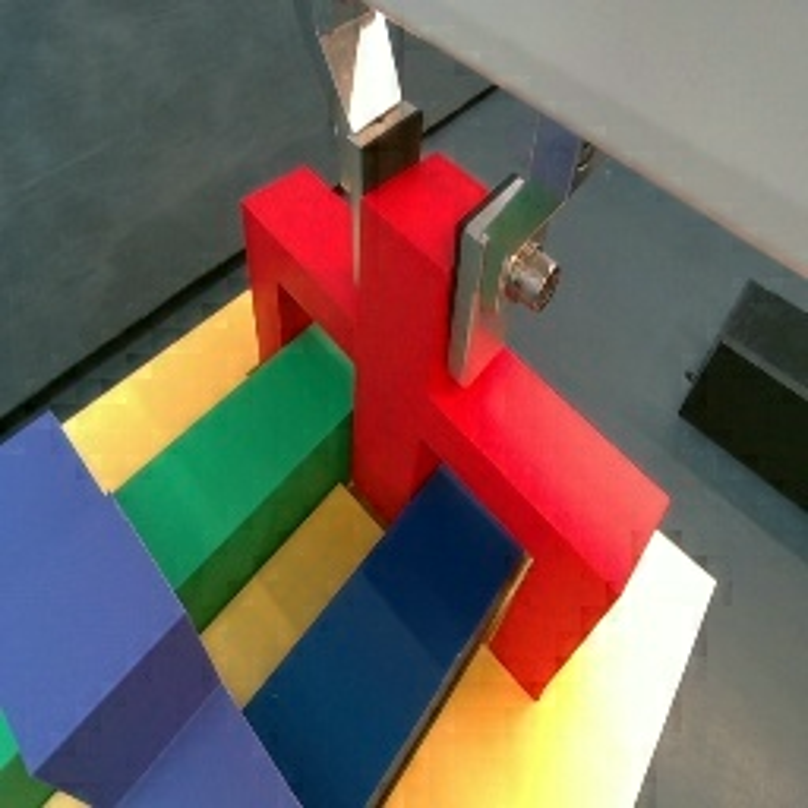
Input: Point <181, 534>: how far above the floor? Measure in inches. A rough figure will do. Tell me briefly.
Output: Relative to the floor, the height of point <181, 534> is 3 inches.
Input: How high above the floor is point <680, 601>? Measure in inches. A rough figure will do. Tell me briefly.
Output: Point <680, 601> is 2 inches above the floor.
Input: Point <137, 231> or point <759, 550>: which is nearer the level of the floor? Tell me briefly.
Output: Of point <137, 231> and point <759, 550>, point <759, 550> is lower.
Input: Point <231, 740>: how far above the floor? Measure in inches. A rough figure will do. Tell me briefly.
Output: Relative to the floor, the height of point <231, 740> is 4 inches.
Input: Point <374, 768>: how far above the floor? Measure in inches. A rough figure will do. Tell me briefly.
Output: Measured up from the floor, point <374, 768> is at 3 inches.
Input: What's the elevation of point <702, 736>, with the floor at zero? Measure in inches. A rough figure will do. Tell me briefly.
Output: Point <702, 736> is 0 inches above the floor.
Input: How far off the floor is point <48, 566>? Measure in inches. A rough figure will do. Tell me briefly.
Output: Relative to the floor, the height of point <48, 566> is 5 inches.
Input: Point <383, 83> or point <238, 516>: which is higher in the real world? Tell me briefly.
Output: The one that's higher is point <383, 83>.
